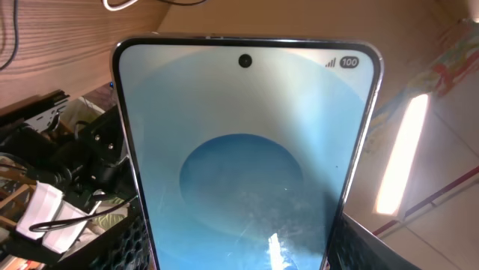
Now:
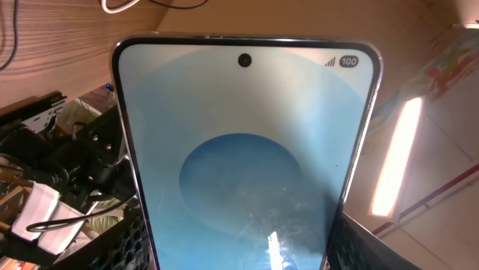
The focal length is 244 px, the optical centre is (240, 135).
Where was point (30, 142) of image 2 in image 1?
[33, 142]
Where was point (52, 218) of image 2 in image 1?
[55, 218]
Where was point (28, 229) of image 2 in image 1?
[30, 229]
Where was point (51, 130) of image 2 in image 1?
[54, 129]
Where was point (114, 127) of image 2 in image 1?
[115, 126]
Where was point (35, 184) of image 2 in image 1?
[38, 183]
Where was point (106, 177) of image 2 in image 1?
[109, 176]
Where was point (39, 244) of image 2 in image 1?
[43, 243]
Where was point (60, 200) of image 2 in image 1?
[64, 199]
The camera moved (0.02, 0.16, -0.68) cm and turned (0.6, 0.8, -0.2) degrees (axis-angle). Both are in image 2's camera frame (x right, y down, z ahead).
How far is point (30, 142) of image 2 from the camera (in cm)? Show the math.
Same point in image 1: (33, 142)
Lens distortion: small
Without the rotation = (33, 142) rotated by (-0.6, -0.8, 0.2) degrees = (27, 144)
Shift in x = 27 - 30 = -3 px, too small to triangulate
Depth by eye ≈ 43.6 cm
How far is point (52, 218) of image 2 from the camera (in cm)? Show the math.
Same point in image 1: (55, 218)
Lens distortion: small
Without the rotation = (55, 218) rotated by (-0.6, -0.8, 0.2) degrees = (49, 221)
Shift in x = 49 - 52 = -3 px, too small to triangulate
Depth by eye ≈ 47.2 cm
